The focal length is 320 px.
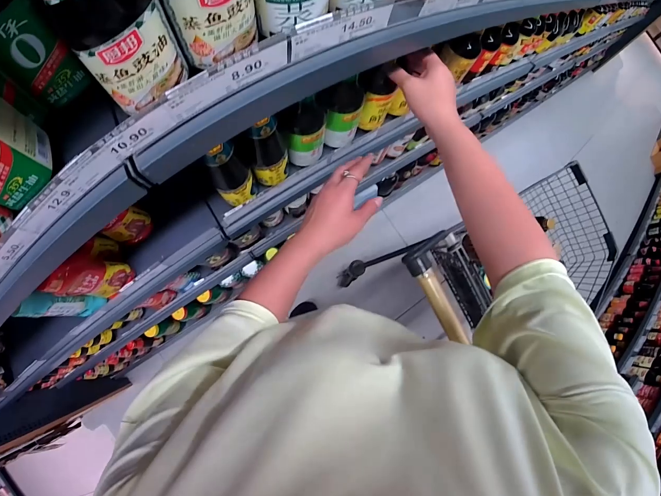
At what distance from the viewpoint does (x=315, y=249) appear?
0.400 metres

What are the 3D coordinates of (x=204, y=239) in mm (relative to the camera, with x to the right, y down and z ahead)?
(-214, -13, 516)

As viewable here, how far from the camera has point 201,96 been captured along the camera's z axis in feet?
0.669

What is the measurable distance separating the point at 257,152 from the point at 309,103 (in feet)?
0.325

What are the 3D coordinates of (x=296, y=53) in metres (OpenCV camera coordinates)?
(-0.027, -0.154, 0.220)

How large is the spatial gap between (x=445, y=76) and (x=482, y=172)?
128 millimetres

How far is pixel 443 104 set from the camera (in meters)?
0.323

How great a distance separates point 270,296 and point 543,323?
0.964 feet

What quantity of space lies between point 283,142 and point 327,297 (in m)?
1.006

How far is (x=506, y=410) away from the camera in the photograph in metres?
0.177

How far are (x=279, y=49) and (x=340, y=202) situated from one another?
225 millimetres

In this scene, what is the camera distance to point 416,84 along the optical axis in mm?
329

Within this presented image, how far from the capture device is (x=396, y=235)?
1.442 metres

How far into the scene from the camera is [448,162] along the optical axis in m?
0.331

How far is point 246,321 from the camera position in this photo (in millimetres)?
344

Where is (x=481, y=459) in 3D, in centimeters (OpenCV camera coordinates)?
(9.1, 12.8, 14.7)

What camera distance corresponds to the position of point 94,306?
1.496ft
